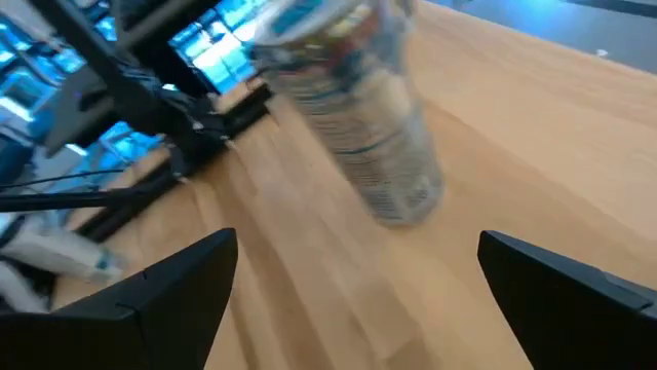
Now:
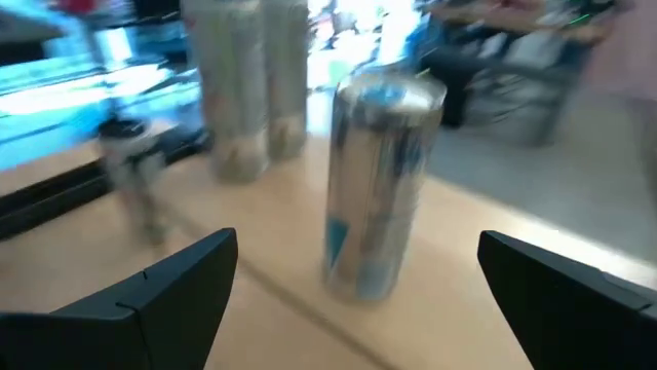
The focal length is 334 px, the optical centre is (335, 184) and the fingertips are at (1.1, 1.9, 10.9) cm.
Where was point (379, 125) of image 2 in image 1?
[295, 62]
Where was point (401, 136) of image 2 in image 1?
[336, 59]
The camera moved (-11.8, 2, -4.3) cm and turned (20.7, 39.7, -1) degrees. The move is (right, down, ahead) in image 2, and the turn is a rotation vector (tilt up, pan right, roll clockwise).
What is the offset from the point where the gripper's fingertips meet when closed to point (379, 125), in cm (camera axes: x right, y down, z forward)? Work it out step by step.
Same point in image 1: (295, 62)
Lens distortion: small
With the camera's turn undone = (295, 62) rotated by (-20.7, -39.7, 1) degrees = (1, 167)
Shift in x = 1 − 379 = -378 px
Pixels from centre = 1 − 335 = -334 px
Depth = (focal length × move right − pixels from centre × move ahead) ÷ shift = (334 × (-11.8) − (-334) × (-4.3)) ÷ (-378) = (-3941.2 − 1436.2) ÷ (-378) = -5377.4 ÷ (-378) = 14.2 cm
Right of the camera = (x − centre x) × depth ÷ focal length = (379 − 335) × 14.2 ÷ 334 = 1.9 cm
Down from the camera = (y − centre y) × depth ÷ focal length = (125 − 184) × 14.2 ÷ 334 = -2.5 cm
From the fingertips = (right, down, depth) − fingertips = (1.9, -2.5, 14.2) − (1.1, 1.9, 10.9) = (0.8, -4.4, 3.3) cm
If I closed now, would that point be between the fingertips? no
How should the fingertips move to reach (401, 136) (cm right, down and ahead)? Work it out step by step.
Same point in image 1: (336, 59)
Lens distortion: small
With the camera's turn undone = (336, 59) rotated by (-20.7, -39.7, 1) degrees = (70, 172)
Shift in x = 70 − 401 = -331 px
Pixels from centre = 70 − 335 = -265 px
Depth = (focal length × move right − pixels from centre × move ahead) ÷ shift = (334 × (-11.8) − (-265) × (-4.3)) ÷ (-331) = (-3941.2 − 1139.5) ÷ (-331) = -5080.7 ÷ (-331) = 15.3 cm
Right of the camera = (x − centre x) × depth ÷ focal length = (401 − 335) × 15.3 ÷ 334 = 3.0 cm
Down from the camera = (y − centre y) × depth ÷ focal length = (136 − 184) × 15.3 ÷ 334 = -2.2 cm
From the fingertips = (right, down, depth) − fingertips = (3.0, -2.2, 15.3) − (1.1, 1.9, 10.9) = (1.9, -4.1, 4.4) cm
If I closed now, would that point be between the fingertips? no
